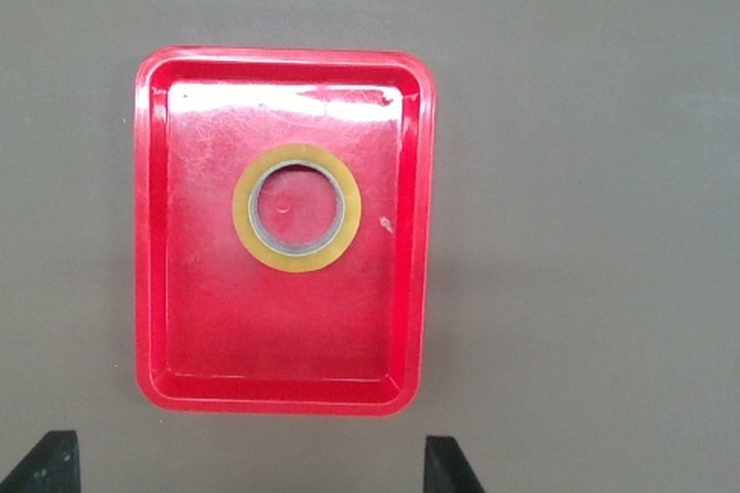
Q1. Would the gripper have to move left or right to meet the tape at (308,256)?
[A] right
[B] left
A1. [A] right

